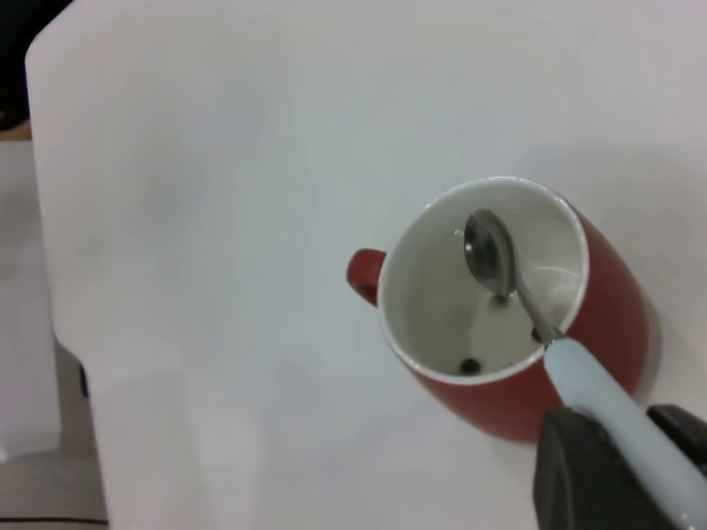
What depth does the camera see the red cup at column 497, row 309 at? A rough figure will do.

0.28 m

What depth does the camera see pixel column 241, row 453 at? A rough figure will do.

0.37 m

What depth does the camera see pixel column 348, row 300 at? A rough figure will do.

0.37 m

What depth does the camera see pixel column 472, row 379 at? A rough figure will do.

0.22 m

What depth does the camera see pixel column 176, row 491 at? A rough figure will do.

0.39 m

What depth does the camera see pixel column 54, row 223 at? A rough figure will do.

0.56 m

